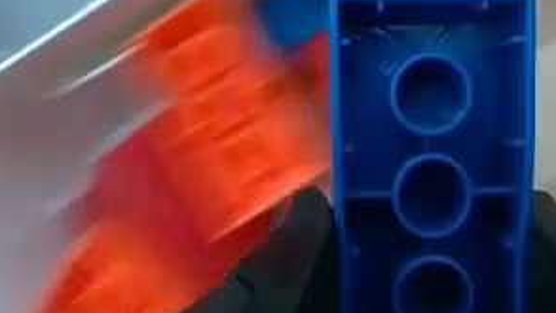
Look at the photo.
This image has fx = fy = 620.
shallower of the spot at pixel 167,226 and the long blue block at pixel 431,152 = The long blue block at pixel 431,152
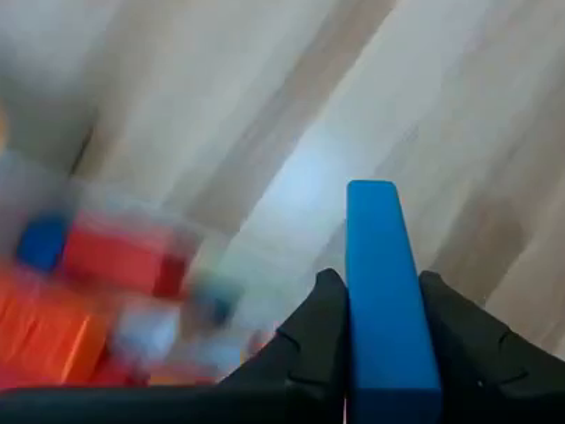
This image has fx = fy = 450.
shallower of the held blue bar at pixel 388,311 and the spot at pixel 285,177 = The held blue bar at pixel 388,311
